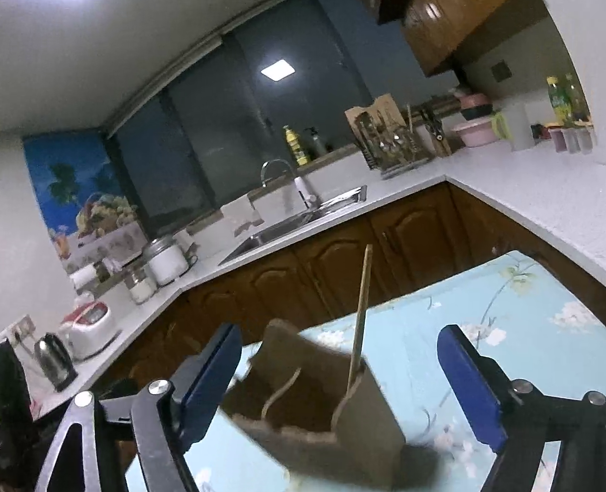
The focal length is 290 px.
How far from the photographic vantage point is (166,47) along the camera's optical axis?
1536 mm

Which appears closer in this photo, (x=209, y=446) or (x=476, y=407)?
(x=476, y=407)

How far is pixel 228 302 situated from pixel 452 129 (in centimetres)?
149.6

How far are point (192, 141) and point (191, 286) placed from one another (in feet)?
3.73

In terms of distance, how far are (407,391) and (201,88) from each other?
222.9 centimetres

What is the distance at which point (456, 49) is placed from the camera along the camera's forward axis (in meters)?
0.91

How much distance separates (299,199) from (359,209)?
673 millimetres

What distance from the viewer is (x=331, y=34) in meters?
1.56

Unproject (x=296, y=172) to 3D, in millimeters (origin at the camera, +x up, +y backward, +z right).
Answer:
(429, -1678, -43)

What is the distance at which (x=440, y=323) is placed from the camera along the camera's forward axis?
0.40m

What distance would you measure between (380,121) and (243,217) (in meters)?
1.03

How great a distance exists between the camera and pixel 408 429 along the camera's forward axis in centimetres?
26.4

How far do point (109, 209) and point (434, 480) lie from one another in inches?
97.35

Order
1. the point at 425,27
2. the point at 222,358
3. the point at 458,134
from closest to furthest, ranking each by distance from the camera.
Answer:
1. the point at 222,358
2. the point at 425,27
3. the point at 458,134

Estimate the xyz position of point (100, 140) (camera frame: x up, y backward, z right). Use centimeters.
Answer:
(90.2, -199.6, -179.9)

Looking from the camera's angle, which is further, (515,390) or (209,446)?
(209,446)

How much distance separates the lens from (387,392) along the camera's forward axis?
33.3 centimetres

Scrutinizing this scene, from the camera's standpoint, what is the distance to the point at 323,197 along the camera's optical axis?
5.655ft

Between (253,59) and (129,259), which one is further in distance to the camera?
(129,259)

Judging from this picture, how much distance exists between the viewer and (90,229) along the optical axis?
1.73 m

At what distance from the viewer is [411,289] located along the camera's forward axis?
4.066 feet

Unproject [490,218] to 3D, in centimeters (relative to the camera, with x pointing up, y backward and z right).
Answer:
(7.7, -67.6, 50.3)

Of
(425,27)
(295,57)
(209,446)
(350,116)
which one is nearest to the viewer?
(209,446)
